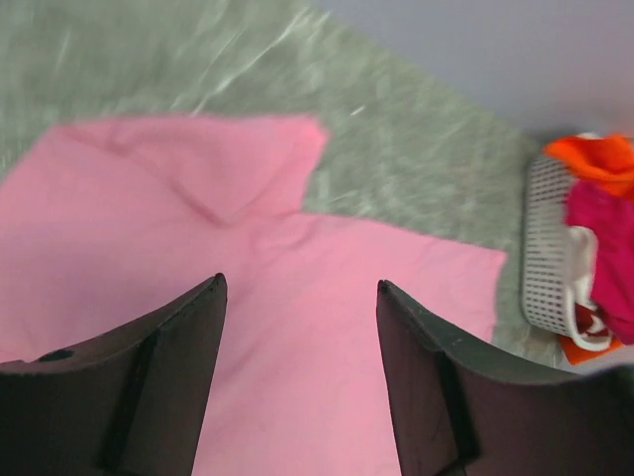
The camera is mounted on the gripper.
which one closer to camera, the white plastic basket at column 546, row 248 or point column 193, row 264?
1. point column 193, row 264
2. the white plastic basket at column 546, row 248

1. point column 193, row 264

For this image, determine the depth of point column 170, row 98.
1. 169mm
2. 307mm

2. 307mm

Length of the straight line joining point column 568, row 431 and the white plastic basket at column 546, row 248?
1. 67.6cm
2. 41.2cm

1. 67.6cm

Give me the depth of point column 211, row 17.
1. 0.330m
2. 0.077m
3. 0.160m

1. 0.330m

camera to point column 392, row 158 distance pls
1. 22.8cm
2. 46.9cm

2. 46.9cm

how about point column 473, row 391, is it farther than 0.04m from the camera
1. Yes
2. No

1. Yes

